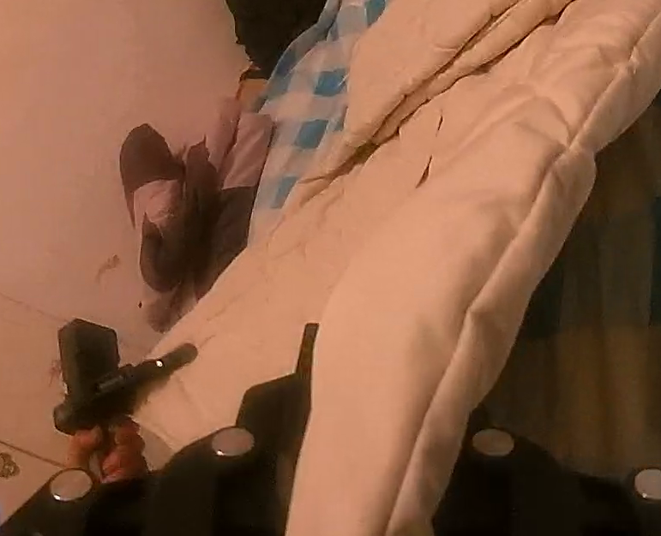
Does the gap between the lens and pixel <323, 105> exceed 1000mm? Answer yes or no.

no

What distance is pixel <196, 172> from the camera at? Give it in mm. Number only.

786

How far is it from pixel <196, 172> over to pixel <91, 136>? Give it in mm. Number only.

369

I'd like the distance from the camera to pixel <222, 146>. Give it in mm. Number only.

799

